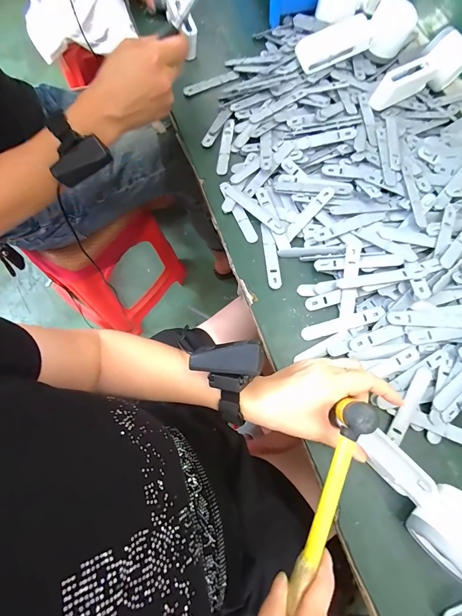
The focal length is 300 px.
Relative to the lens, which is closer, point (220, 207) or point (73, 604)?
point (73, 604)

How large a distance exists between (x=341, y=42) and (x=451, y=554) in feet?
2.03

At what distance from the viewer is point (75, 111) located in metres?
0.36

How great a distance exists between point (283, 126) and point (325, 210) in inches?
5.91

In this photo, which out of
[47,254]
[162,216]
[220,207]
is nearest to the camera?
[220,207]

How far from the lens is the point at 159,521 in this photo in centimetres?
19.6

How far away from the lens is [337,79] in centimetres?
44.8

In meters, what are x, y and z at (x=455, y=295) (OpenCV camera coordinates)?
(0.257, -0.015, 0.349)

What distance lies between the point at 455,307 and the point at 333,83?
35.7 cm

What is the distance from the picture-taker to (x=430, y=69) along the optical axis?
412 mm

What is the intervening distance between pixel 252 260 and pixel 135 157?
1.174ft

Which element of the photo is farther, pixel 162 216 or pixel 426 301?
pixel 162 216

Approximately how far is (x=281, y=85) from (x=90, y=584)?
22.34 inches

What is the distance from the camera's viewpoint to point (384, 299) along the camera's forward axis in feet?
1.16

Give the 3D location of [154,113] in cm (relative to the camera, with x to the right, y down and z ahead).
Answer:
(-10.1, -25.7, 40.3)

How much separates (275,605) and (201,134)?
525 mm

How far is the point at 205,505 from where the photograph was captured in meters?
0.31

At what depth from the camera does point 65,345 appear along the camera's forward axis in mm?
297

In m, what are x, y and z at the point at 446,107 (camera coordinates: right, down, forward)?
(0.321, -0.298, 0.452)

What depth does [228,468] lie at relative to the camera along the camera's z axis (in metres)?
0.46

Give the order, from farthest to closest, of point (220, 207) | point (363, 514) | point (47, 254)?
point (47, 254), point (220, 207), point (363, 514)

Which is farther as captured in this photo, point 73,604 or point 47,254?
point 47,254

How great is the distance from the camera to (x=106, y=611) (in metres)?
0.16
